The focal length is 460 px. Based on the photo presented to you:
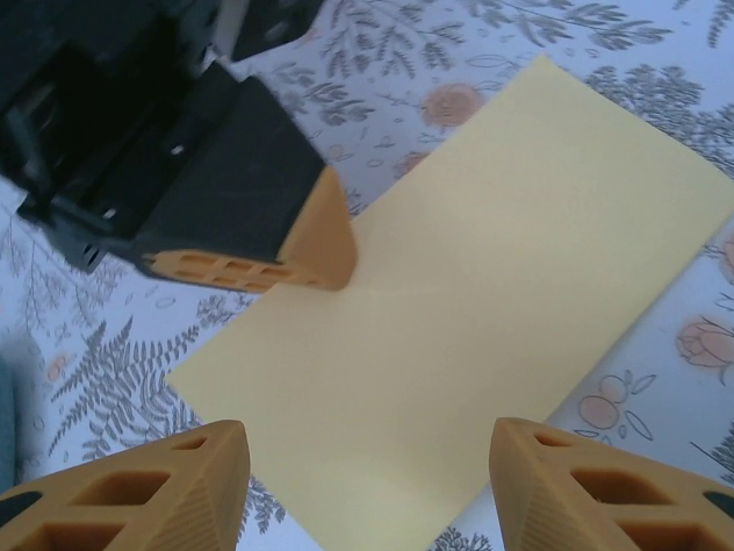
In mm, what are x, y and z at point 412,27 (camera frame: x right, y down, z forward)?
(27, -143, 263)

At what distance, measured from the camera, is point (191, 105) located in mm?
129

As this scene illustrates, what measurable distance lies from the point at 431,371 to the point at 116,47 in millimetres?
145

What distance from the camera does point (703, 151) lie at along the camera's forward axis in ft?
0.603

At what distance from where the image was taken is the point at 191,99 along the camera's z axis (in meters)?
0.129

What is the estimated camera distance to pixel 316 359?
19.7 cm

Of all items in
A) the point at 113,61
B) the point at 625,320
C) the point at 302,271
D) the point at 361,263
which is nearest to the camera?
the point at 113,61

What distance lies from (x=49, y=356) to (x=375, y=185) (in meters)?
0.208

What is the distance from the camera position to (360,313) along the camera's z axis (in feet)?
0.652

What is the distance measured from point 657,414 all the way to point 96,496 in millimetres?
166

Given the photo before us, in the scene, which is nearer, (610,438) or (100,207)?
(100,207)

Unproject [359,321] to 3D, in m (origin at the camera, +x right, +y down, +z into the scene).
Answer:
(-0.003, 0.020, 0.198)

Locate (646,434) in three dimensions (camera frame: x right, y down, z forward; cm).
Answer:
(9.5, 5.4, 15.4)

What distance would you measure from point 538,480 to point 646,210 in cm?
15.1

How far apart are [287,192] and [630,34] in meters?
0.192

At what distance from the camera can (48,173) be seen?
109 mm

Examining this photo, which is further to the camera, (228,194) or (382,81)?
(382,81)

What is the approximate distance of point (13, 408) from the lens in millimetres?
251

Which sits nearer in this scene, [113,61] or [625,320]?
[113,61]

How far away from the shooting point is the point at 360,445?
0.588 feet

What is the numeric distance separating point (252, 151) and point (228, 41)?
6.7cm

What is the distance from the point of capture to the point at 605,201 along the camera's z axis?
0.187 metres

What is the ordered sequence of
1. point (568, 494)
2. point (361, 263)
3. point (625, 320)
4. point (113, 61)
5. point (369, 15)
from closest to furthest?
point (568, 494), point (113, 61), point (625, 320), point (361, 263), point (369, 15)
